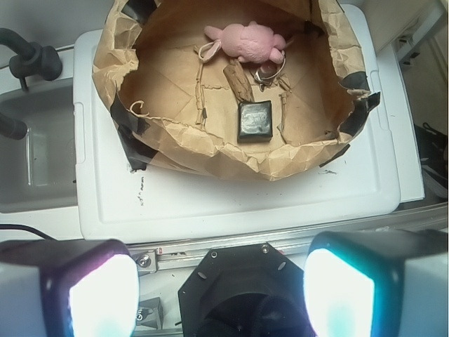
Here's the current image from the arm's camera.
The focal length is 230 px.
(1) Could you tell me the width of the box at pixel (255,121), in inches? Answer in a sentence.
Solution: The box at pixel (255,121) is approximately 1.5 in in width.
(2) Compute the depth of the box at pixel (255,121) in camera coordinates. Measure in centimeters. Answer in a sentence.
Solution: The estimated depth of the box at pixel (255,121) from the camera is 27.5 cm.
